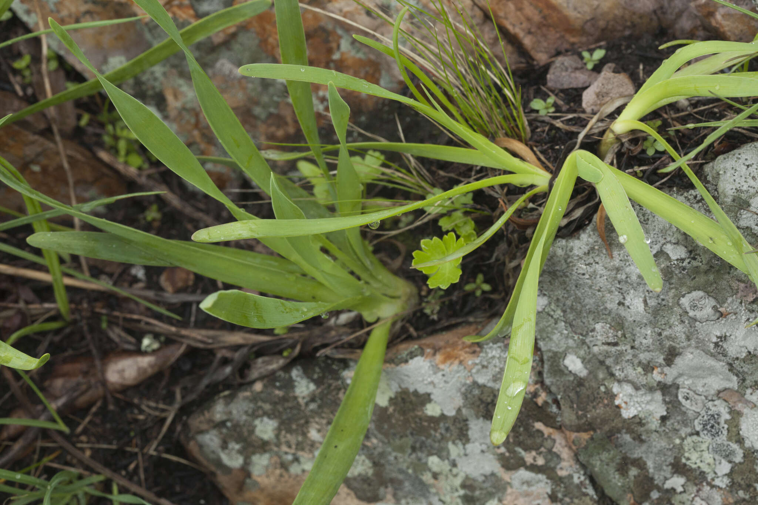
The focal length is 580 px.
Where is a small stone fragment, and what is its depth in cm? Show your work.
Position in the image: (606, 89)
Edge pixels: (581, 105), (628, 76)
Size in pixels = sqrt((628 - 581)^2 + (105 - 76)^2) = 55 px
True size: about 2.6 cm
Depth = focal length * true size / size in pixels = 580 * 2.6 / 55 = 27.4 cm
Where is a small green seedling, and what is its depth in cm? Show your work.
Position in the image: (438, 253)
Edge pixels: (438, 237), (440, 287)
Size in pixels = sqrt((440 - 438)^2 + (287 - 237)^2) = 50 px
True size: about 2.2 cm
Depth = focal length * true size / size in pixels = 580 * 2.2 / 50 = 25.5 cm
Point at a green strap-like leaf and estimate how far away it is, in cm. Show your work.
Position in the image: (151, 129)
Edge pixels: (48, 20), (232, 211)
Size in pixels = sqrt((232 - 48)^2 + (211 - 20)^2) = 265 px
True size: about 10.0 cm
Depth = focal length * true size / size in pixels = 580 * 10.0 / 265 = 21.9 cm
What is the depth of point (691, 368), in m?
0.24
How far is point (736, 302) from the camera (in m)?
0.23
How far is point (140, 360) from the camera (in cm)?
35.4
